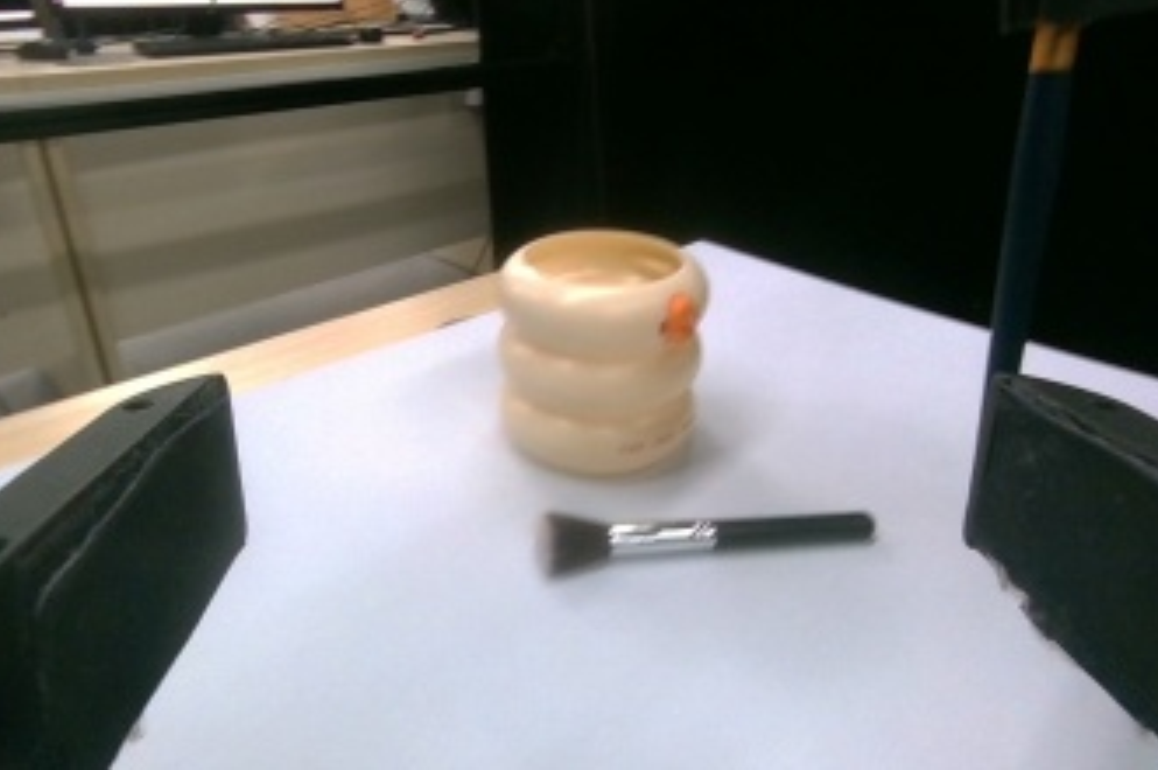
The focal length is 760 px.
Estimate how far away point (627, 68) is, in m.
1.44
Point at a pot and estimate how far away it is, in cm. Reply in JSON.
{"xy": [599, 348], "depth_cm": 33.7}
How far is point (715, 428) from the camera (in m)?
0.41
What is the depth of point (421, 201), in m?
1.87
